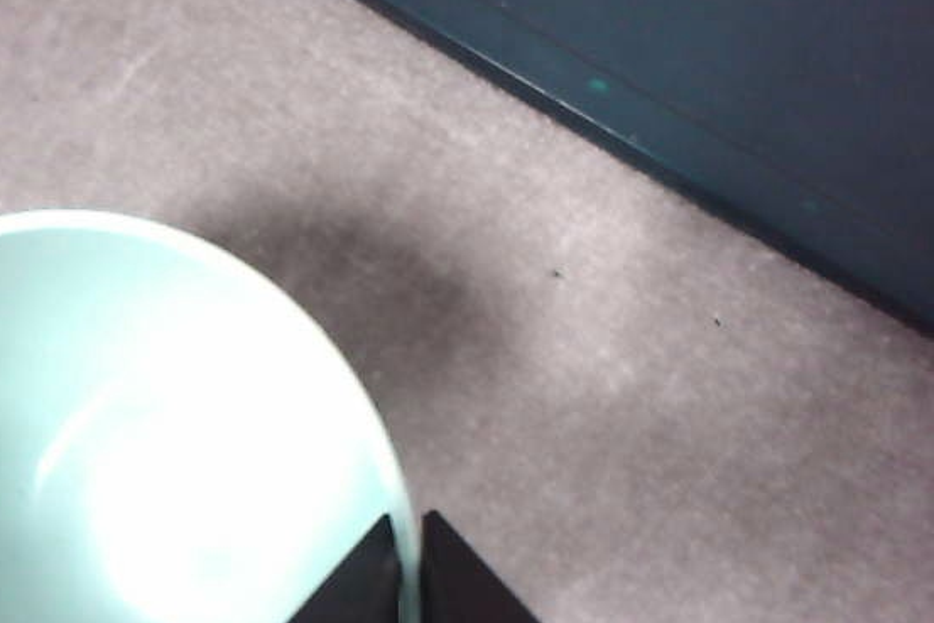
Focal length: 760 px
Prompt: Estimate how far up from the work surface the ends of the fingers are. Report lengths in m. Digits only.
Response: 0.043

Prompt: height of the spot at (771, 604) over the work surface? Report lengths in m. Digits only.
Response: 0.000

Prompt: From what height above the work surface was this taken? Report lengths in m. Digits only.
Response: 0.166

